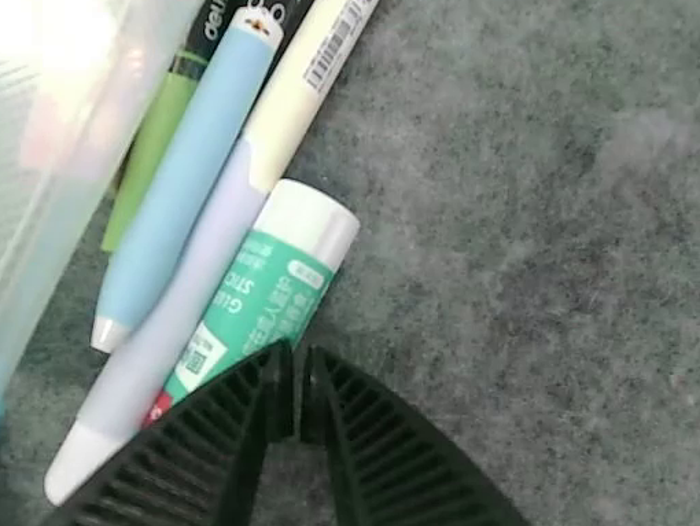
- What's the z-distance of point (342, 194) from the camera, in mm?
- Roughly 141 mm
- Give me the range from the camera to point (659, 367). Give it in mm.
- Roughly 149 mm
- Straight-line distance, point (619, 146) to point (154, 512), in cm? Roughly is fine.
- Roughly 13 cm
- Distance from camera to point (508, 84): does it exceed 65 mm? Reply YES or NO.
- YES
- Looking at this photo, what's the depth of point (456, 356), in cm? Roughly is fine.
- Roughly 14 cm
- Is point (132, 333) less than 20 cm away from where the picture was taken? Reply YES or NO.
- YES
